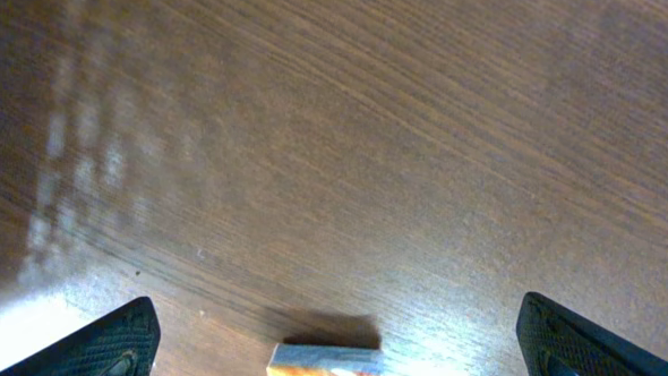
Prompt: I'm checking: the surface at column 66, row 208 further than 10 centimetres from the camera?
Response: yes

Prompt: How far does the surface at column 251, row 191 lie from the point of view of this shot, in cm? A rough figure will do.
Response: 23 centimetres

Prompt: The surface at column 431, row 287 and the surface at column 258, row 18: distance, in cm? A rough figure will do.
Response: 19 centimetres

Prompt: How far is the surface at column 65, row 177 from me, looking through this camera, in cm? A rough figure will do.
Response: 24 centimetres

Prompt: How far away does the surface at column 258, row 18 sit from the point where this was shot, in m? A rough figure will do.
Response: 0.20 metres

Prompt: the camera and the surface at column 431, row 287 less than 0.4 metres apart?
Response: yes

